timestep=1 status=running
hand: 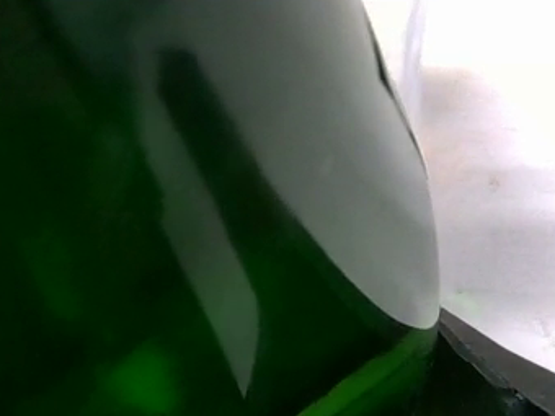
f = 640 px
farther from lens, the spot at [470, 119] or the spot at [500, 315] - The spot at [470, 119].
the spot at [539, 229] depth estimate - 6.5 in.
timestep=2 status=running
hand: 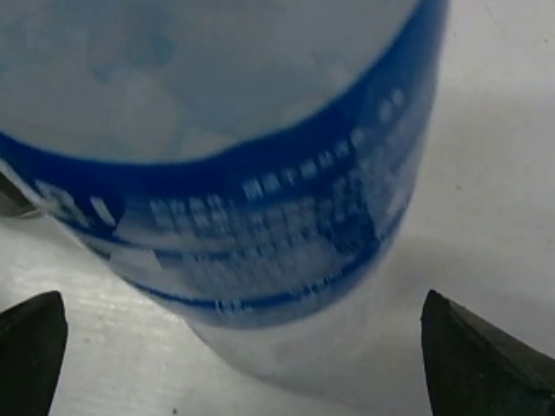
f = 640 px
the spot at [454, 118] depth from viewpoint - 9.3 in.
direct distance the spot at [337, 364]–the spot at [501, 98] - 4.5 in.
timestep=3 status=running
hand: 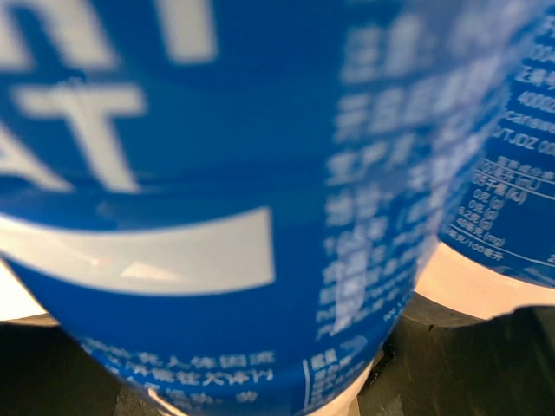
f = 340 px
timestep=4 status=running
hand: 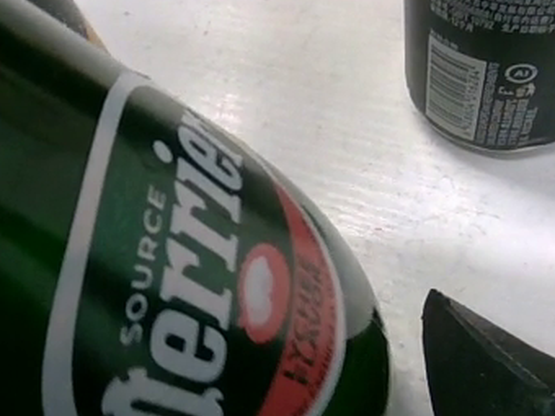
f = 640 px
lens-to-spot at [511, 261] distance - 6.8 in.
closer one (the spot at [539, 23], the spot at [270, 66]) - The spot at [539, 23].
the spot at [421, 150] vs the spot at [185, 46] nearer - The spot at [421, 150].
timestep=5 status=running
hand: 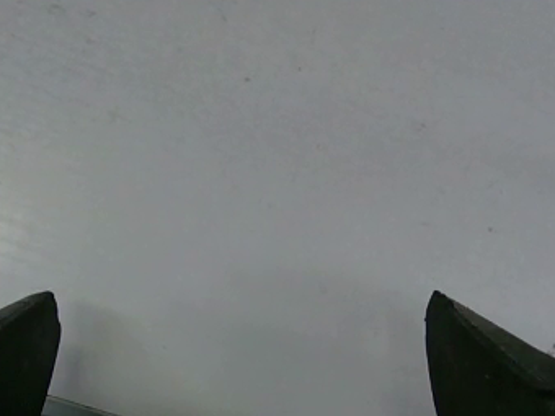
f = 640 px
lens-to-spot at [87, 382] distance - 6.6 in.
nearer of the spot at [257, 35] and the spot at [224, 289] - The spot at [224, 289].
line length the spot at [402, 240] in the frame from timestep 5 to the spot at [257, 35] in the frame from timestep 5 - 3.3 in.
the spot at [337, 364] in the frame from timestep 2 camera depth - 8.2 in.
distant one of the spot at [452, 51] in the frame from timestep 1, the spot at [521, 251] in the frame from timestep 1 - The spot at [452, 51] in the frame from timestep 1.
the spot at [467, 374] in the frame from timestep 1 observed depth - 3.9 in.
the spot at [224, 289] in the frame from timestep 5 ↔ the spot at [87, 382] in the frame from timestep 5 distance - 1.8 in.
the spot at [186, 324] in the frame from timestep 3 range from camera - 1.3 in.
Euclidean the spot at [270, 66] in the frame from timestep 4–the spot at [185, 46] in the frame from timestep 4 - 1.3 in.
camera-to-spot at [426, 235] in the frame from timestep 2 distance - 8.7 in.
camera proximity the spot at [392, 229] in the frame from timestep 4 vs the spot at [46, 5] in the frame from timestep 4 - The spot at [46, 5] in the frame from timestep 4.
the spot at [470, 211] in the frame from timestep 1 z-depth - 6.7 in.
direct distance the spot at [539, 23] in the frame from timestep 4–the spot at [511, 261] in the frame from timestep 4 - 2.6 in.
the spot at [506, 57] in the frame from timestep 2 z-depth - 9.5 in.
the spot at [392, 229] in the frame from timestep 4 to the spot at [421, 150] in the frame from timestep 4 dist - 1.0 in.
